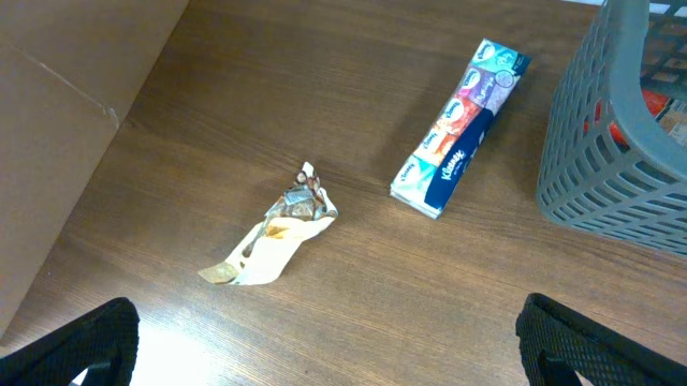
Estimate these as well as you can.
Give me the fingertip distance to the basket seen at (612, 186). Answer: 30.0 centimeters
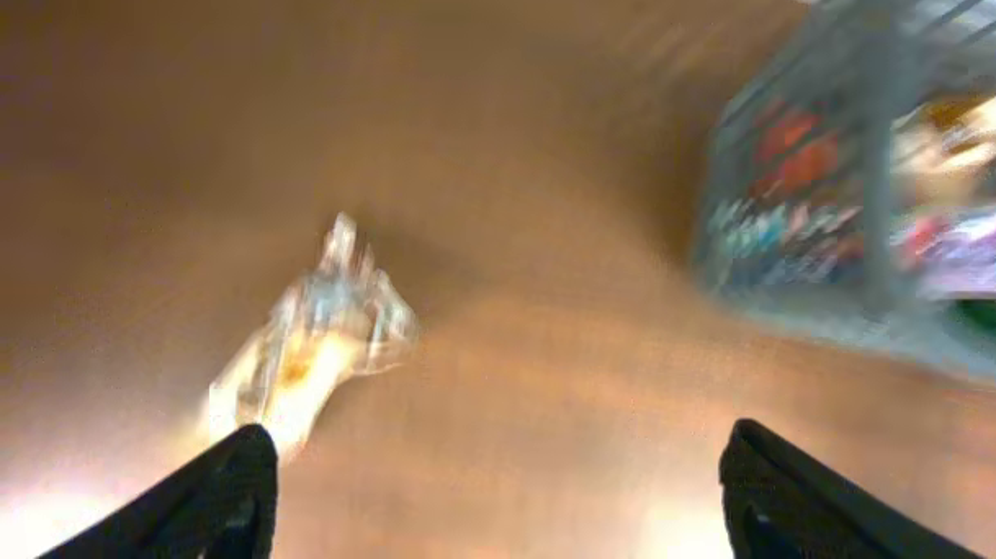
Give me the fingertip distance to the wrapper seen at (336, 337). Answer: 32.4 centimeters
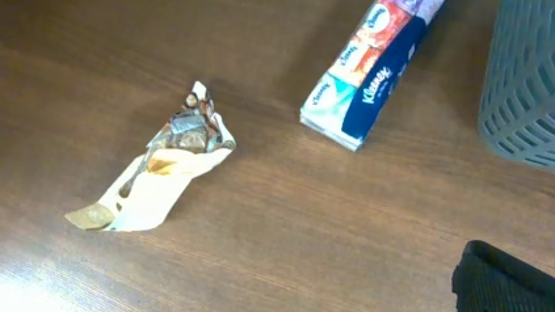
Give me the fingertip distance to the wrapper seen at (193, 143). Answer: 35.9 centimeters
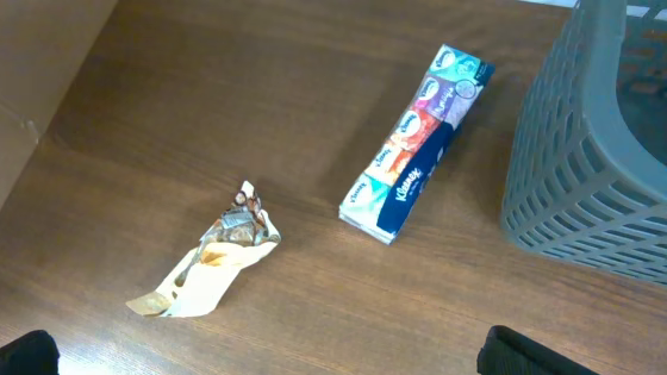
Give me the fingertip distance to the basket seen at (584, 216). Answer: 30.5 centimeters
